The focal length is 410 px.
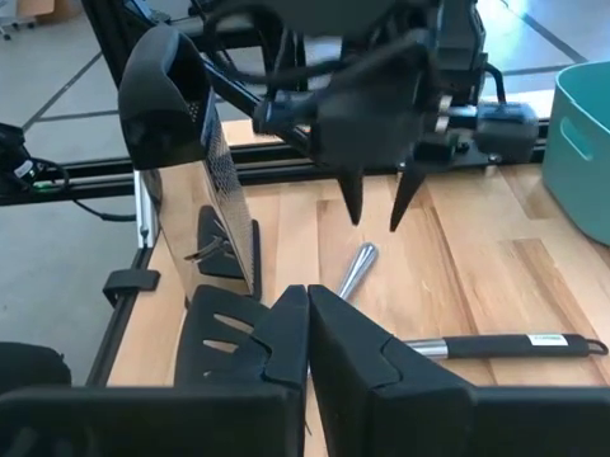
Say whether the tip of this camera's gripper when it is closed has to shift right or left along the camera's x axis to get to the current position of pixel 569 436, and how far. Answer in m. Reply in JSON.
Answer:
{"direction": "right", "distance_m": 0.022}

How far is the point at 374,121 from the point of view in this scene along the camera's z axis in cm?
21.8

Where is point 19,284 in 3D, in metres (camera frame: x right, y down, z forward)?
(-1.161, 0.230, 1.576)

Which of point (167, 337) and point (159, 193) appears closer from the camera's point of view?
point (159, 193)

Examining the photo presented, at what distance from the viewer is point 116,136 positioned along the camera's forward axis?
2.392 metres

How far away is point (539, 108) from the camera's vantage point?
2.075ft

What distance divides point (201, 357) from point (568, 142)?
0.408 meters

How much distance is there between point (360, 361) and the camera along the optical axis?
6.7 centimetres

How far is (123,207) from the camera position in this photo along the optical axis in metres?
1.530

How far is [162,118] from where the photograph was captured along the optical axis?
270 mm

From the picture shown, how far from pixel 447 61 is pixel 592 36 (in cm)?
306.6

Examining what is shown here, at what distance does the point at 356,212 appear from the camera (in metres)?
0.332

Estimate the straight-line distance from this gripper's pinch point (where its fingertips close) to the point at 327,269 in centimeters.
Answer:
33.1

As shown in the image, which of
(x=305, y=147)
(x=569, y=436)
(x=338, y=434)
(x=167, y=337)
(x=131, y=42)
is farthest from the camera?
(x=305, y=147)

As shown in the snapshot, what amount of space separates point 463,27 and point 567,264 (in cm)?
25.8

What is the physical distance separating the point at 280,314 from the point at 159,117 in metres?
0.226

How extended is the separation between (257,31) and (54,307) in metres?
1.255

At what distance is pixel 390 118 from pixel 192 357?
23.5 cm

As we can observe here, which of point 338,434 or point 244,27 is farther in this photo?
point 244,27

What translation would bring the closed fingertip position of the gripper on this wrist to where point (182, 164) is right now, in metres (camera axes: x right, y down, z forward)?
(-0.091, -0.066, 0.185)

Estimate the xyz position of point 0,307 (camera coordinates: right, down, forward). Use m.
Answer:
(-1.180, 0.308, 1.493)

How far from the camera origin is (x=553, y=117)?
0.453m

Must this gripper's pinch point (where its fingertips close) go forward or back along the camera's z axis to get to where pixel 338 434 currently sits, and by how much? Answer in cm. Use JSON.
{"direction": "back", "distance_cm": 3.4}

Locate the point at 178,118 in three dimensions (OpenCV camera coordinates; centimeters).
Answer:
(-8.6, -7.5, 27.5)

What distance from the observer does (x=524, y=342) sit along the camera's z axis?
0.344 metres

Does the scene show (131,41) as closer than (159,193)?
No

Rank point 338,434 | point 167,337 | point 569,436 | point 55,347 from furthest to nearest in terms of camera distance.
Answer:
1. point 55,347
2. point 167,337
3. point 338,434
4. point 569,436
